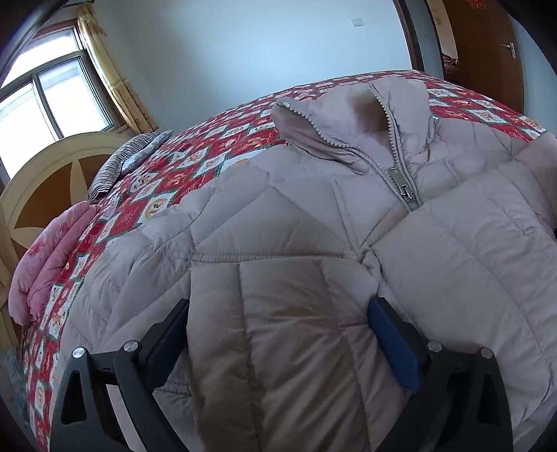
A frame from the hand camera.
Given the beige quilted puffer jacket @ x=314, y=223 and the striped pillow @ x=111, y=168, the farther one from the lens is the striped pillow.
Of point x=176, y=355 and point x=172, y=124, the one with the larger depth is point x=172, y=124.
Of the two, point x=320, y=397 and point x=343, y=113, the one nearest the camera is point x=320, y=397.
